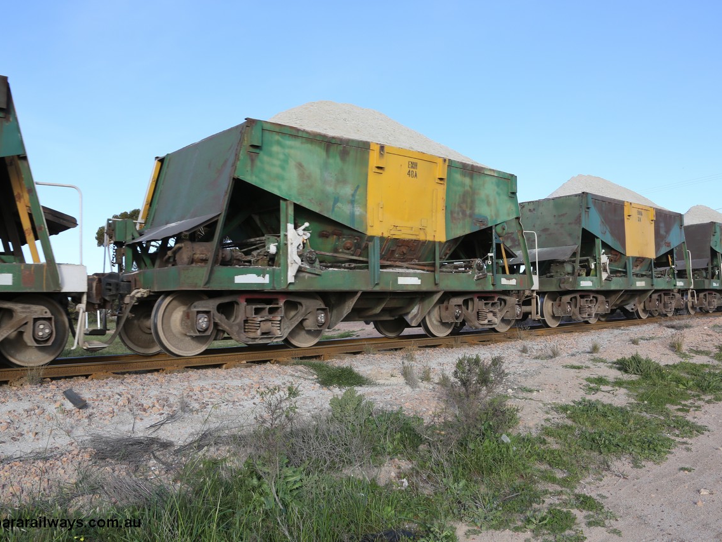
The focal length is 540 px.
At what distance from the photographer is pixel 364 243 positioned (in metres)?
9.55

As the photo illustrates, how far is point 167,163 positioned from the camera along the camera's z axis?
9.60 meters

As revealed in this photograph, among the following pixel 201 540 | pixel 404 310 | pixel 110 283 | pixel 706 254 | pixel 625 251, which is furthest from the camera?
pixel 706 254

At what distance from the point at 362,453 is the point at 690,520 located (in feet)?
7.41

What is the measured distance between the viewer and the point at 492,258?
11.9 metres

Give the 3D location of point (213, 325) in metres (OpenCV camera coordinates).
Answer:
(-2.16, 0.79, 8.00)

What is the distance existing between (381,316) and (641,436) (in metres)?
6.24

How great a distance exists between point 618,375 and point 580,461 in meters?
3.51

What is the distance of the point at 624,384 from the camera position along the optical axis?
23.0 ft

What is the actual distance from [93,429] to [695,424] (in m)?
5.77

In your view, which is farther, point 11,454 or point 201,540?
point 11,454

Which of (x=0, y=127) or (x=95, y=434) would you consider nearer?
(x=95, y=434)

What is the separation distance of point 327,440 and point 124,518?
1644 mm

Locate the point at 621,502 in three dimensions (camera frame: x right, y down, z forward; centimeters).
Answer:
(185, 165, 387)

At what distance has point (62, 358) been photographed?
333 inches

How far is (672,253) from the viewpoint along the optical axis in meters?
19.3

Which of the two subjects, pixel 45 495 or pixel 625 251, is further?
pixel 625 251

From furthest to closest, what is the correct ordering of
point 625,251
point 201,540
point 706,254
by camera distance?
point 706,254 > point 625,251 > point 201,540

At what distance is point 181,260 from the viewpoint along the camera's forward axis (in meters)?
7.75

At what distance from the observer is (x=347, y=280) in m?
9.09

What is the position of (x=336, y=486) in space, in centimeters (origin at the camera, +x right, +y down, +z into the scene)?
(-16, 143, 362)

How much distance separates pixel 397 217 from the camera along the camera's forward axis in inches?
389

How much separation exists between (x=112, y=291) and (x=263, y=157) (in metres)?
2.89
